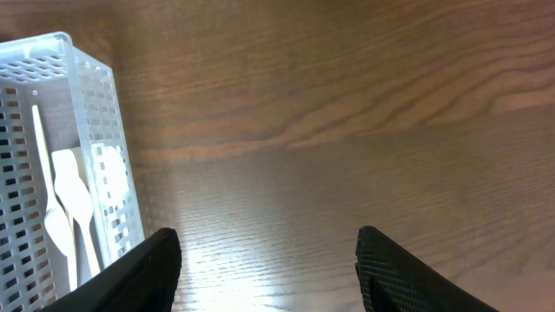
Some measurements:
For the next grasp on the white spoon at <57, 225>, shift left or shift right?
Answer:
left
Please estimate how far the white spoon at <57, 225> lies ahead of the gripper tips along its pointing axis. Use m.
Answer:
0.192 metres
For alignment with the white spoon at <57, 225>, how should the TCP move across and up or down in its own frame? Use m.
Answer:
left by 0.224 metres, down by 0.155 metres
